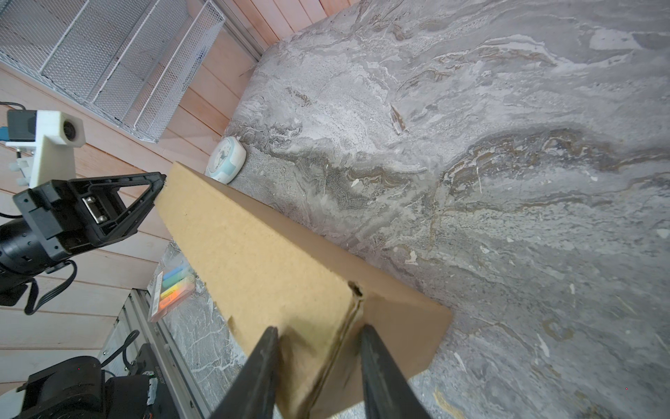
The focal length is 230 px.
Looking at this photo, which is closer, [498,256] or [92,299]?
[498,256]

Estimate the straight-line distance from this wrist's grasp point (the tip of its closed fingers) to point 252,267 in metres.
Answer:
0.049

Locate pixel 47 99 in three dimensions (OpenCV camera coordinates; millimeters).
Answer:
(-548, -199, 475)

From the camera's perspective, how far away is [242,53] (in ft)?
2.389

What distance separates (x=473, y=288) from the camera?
7.66 inches

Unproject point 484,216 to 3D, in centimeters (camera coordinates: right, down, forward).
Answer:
(14.8, 1.0, 20.9)

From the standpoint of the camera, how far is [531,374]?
159 millimetres

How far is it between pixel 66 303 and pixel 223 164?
0.486 meters

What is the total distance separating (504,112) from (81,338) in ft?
3.009

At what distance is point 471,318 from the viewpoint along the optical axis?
0.188 meters

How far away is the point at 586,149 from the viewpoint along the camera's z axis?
0.608 feet

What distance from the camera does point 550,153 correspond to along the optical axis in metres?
0.198

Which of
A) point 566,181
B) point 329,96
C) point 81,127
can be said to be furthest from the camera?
point 329,96

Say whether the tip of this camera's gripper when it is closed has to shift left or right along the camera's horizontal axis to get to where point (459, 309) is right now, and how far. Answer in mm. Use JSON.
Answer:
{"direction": "right", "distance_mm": 118}

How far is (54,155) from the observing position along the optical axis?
0.249 m

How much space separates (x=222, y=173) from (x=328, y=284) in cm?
45.7

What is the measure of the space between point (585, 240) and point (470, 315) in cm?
9.2

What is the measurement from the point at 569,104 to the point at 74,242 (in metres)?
0.471

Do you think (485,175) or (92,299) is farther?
(92,299)

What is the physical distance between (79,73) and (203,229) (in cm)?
52.2

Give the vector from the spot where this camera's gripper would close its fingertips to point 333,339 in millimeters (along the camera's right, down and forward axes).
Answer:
(6, -6, -12)

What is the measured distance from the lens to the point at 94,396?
30.9cm

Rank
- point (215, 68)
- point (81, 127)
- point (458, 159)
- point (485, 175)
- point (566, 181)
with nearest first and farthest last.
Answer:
point (566, 181) < point (485, 175) < point (458, 159) < point (81, 127) < point (215, 68)

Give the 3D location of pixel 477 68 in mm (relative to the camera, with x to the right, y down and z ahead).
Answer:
(182, -145, 267)

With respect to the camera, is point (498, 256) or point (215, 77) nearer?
point (498, 256)

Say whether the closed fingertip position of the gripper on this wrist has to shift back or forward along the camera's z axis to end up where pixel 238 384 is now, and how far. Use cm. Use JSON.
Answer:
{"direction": "back", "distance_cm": 2.8}

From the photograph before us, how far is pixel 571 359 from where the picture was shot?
15.2cm
